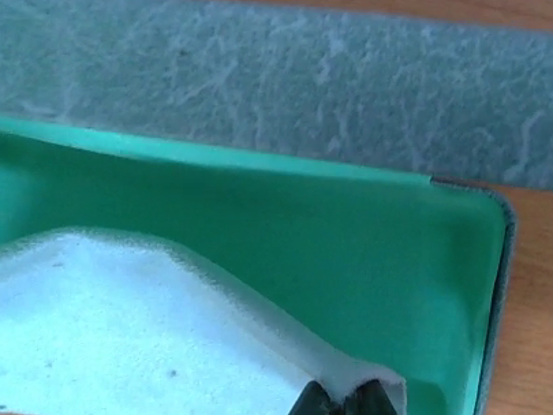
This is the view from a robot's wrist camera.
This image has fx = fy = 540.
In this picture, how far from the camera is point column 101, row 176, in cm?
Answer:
15.9 cm
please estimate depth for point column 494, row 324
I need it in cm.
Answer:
11.4 cm
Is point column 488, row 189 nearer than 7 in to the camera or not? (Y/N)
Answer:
Y
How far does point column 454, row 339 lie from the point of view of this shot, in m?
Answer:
0.128 m
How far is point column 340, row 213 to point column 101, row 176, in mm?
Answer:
70 mm
